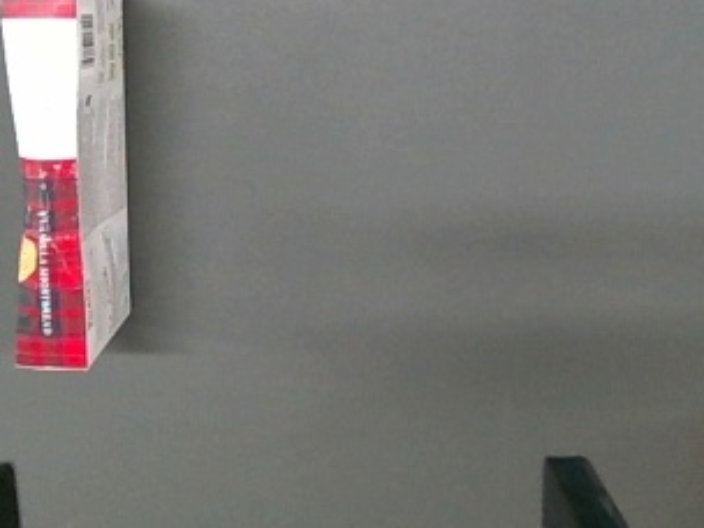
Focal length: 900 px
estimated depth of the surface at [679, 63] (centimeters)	53
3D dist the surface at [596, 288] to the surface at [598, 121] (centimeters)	11
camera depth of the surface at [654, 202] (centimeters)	55
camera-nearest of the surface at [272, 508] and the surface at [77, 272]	surface at [77, 272]
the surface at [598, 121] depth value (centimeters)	54
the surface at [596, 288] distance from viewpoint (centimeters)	57
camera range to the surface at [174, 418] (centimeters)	59
